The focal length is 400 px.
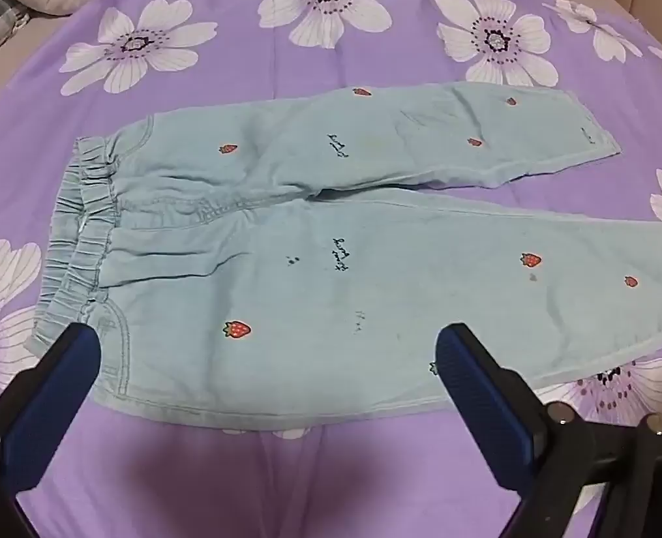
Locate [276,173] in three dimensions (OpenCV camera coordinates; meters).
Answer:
(-0.046, -0.082, 0.333)

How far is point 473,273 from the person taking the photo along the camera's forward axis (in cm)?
33.4

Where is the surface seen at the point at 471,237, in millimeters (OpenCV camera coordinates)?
(130, -26, 353)

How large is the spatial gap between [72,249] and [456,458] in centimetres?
34.9

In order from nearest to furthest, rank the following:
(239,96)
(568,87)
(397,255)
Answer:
(397,255)
(239,96)
(568,87)

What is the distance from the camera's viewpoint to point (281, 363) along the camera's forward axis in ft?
0.90

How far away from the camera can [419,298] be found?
31.6 cm

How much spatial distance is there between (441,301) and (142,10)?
0.64 m

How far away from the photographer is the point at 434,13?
52.1 cm

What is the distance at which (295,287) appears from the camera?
0.30 m

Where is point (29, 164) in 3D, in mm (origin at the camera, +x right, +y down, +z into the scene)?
(-334, -108, 342)

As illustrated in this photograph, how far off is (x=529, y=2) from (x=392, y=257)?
0.62m

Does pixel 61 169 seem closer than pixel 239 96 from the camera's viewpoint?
Yes

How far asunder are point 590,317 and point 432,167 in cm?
21.6

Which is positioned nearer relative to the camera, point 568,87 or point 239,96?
point 239,96

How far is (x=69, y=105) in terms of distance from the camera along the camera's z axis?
0.40m

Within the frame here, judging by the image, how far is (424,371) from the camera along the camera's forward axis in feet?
0.93

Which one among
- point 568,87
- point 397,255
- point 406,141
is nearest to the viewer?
point 397,255

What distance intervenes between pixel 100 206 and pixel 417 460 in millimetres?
331

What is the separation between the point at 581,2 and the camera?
0.69 metres

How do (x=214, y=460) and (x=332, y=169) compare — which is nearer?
(x=214, y=460)

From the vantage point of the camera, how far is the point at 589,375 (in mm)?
291

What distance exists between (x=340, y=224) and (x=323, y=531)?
0.24 m
